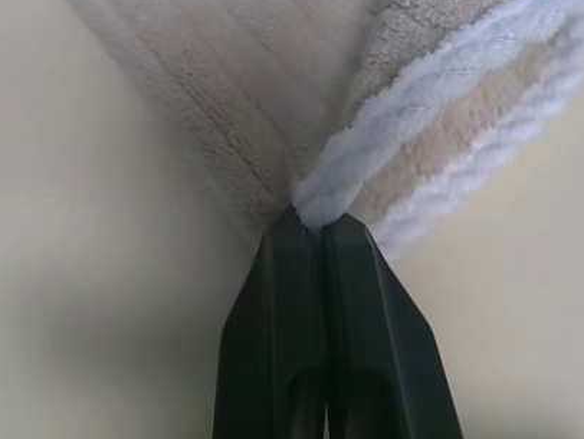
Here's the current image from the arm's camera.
the spot at pixel (127,100) z-depth (m) = 0.179
camera depth of the spot at pixel (265,304) (m) = 0.094
front-most of the spot at pixel (563,304), the spot at pixel (81,199) = spot at pixel (563,304)
the spot at pixel (118,0) / the spot at pixel (265,304) distance (m) = 0.137
estimated depth of the spot at pixel (88,56) (m) = 0.184
